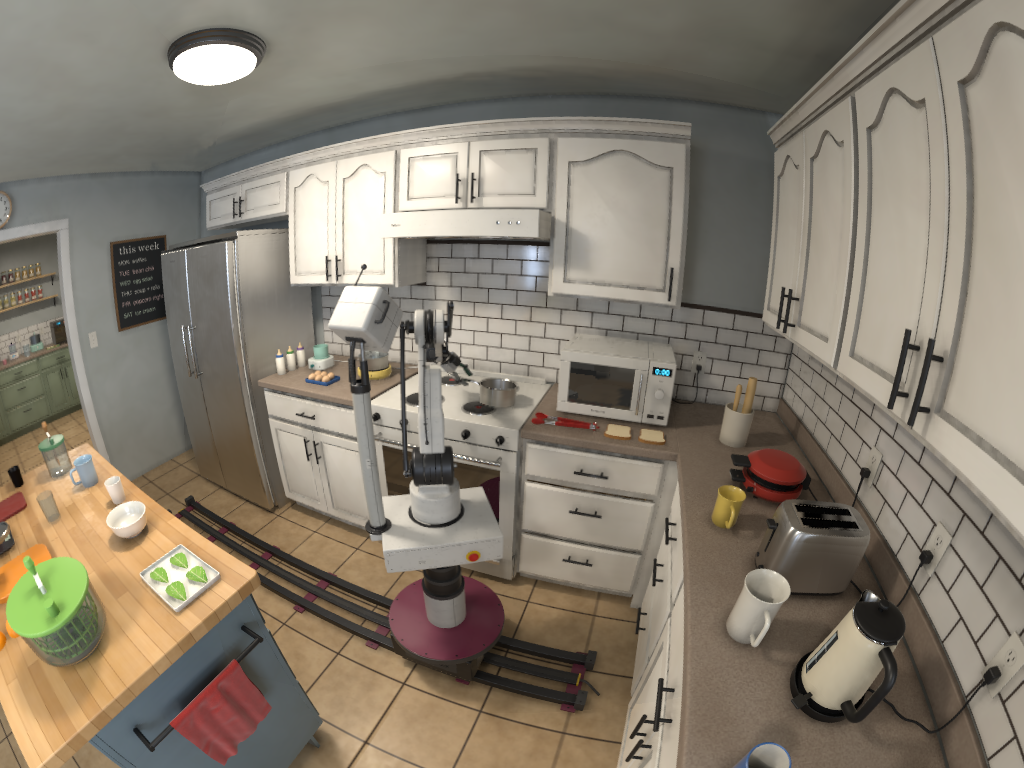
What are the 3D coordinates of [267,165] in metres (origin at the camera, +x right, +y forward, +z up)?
(-1.495, 2.016, 1.336)

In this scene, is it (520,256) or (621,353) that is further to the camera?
(520,256)

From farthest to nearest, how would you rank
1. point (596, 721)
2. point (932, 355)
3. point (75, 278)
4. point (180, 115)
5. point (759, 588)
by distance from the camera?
point (75, 278), point (180, 115), point (596, 721), point (759, 588), point (932, 355)

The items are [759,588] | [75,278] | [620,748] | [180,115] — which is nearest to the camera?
[759,588]

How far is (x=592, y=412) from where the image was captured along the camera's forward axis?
1.789m

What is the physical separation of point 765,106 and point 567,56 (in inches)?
38.53

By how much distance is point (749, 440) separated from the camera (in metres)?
1.598

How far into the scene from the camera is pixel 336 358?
8.425 ft

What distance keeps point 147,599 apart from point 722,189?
8.477ft

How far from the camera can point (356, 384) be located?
1083 mm

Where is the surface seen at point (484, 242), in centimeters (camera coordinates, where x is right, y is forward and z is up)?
(-14.5, 212.0, 74.6)

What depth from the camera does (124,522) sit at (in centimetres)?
83.0

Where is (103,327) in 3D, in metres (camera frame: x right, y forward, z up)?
(-3.075, 2.061, 0.425)

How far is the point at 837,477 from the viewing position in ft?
3.728

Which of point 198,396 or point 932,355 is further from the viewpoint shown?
point 198,396

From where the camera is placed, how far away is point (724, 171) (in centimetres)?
164.4

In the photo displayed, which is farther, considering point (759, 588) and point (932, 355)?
point (759, 588)

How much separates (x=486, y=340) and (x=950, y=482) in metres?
2.121

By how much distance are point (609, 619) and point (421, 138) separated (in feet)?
8.129

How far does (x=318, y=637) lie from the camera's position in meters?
1.545

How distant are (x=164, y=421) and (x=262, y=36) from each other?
3.180m

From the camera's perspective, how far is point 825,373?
1374 millimetres

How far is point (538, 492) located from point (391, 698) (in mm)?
1097
